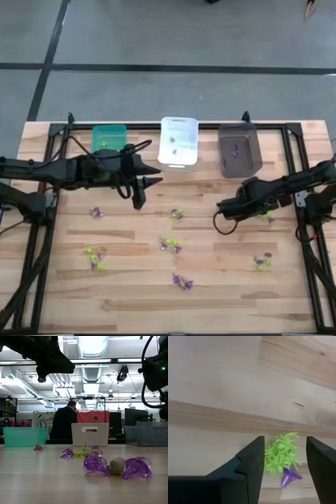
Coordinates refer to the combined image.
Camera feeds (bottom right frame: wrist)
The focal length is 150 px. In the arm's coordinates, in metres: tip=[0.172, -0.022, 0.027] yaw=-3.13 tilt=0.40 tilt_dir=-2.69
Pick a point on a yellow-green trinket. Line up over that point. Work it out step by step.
Yellow-green trinket: pixel (282, 451)
Where the gripper would land: (270, 430)
Offset right in the image ~ 0.013 m
Offset up in the image ~ -0.023 m
Image right, in the arm's axes = (cos(yaw), sin(yaw)) = (cos(-3.13), sin(-3.13)) = (-1.000, -0.012)
Image up, in the arm's axes = (-sin(yaw), cos(yaw)) = (0.012, -1.000)
Move = offset right * image right + offset up * image up = 0.013 * (-1.000, -0.012) + (-0.023) * (0.012, -1.000) = (-0.013, 0.023) m
Target = tip + move = (0.172, -0.022) + (-0.013, 0.023) = (0.159, 0.001) m
Distance to move = sqrt((-0.013)**2 + 0.023**2) = 0.026 m
Lined up before the move (within 0.02 m)? 0.026 >= 0.02, so no
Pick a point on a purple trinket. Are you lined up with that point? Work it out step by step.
Purple trinket: pixel (290, 475)
Where the gripper would land: (270, 430)
Offset right in the image ~ 0.022 m
Offset up in the image ~ -0.053 m
Image right, in the arm's axes = (cos(yaw), sin(yaw)) = (cos(-3.13), sin(-3.13)) = (-1.000, -0.012)
Image up, in the arm's axes = (-sin(yaw), cos(yaw)) = (0.012, -1.000)
Move = offset right * image right + offset up * image up = 0.022 * (-1.000, -0.012) + (-0.053) * (0.012, -1.000) = (-0.023, 0.053) m
Target = tip + move = (0.172, -0.022) + (-0.023, 0.053) = (0.149, 0.031) m
Distance to move = sqrt((-0.023)**2 + 0.053**2) = 0.058 m
Lined up (within 0.02 m)? 0.058 >= 0.02, so no
